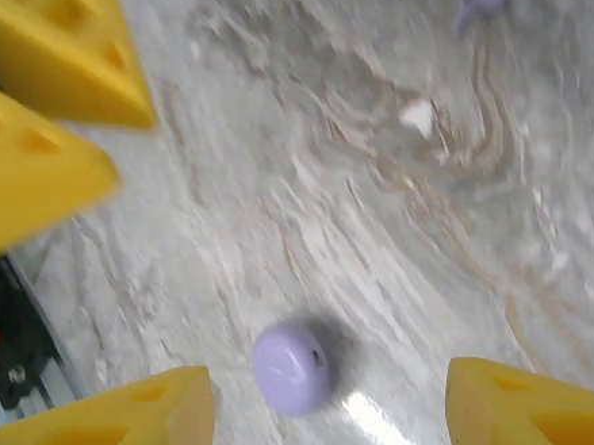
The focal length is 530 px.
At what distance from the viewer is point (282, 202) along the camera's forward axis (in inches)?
13.02

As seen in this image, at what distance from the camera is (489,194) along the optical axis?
25.6cm

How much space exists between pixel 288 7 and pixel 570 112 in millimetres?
201

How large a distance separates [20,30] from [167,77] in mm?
313

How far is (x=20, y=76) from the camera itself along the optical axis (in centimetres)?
13.1

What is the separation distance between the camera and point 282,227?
32.8cm

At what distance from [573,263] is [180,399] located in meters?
0.205

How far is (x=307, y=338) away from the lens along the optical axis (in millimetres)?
287

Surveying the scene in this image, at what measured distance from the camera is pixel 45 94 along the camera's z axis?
134 mm

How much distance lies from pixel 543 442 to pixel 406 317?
212mm

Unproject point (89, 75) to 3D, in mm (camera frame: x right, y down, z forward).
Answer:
(-47, -33, 119)

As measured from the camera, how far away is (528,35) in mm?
255

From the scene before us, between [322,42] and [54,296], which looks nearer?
[322,42]

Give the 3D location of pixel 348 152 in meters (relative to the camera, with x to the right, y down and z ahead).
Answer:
(0.030, -0.041, 0.308)

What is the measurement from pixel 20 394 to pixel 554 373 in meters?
0.408

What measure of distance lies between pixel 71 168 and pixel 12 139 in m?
0.012

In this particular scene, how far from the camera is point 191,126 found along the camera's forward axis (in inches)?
15.40

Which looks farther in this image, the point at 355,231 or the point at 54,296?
the point at 54,296

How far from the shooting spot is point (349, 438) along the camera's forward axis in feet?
0.921

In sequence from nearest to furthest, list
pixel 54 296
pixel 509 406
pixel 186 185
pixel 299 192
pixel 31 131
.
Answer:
pixel 509 406
pixel 31 131
pixel 299 192
pixel 186 185
pixel 54 296

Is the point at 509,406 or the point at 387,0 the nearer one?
the point at 509,406

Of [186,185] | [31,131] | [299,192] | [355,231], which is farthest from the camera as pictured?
[186,185]

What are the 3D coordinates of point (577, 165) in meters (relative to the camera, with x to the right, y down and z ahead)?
(0.128, -0.026, 0.234)
